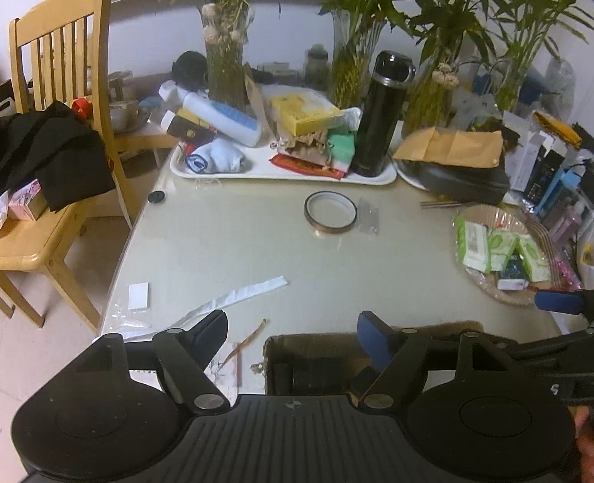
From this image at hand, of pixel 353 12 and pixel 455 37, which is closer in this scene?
pixel 353 12

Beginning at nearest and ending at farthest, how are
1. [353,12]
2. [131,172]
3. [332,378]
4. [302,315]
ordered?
[332,378] < [302,315] < [353,12] < [131,172]

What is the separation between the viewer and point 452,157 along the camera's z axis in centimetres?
43.7

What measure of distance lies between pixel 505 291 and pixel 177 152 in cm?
63.7

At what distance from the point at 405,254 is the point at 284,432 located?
0.411m

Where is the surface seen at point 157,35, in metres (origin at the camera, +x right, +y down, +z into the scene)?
(-0.539, -0.814, 0.811)

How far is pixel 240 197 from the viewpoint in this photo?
1.520ft

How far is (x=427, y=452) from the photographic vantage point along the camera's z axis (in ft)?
0.129

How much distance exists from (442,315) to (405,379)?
341 millimetres

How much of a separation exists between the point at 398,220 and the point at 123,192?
712 mm

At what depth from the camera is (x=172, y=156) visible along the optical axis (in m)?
0.495

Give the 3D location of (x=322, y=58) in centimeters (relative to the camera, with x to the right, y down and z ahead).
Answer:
(8.4, -59.3, 79.3)

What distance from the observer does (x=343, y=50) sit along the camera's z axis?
464 mm

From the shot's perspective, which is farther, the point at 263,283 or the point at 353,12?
the point at 353,12

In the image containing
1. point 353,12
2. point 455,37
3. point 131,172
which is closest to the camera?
point 353,12

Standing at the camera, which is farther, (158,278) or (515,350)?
(158,278)

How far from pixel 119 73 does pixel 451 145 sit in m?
1.090

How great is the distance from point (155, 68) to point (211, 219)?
3.035 feet

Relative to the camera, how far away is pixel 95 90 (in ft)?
1.628

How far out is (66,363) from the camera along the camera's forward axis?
0.594m

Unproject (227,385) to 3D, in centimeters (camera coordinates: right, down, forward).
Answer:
(-7.4, 15.2, 27.2)

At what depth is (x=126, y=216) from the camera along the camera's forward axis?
0.727 metres

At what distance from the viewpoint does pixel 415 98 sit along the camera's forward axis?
58.5cm
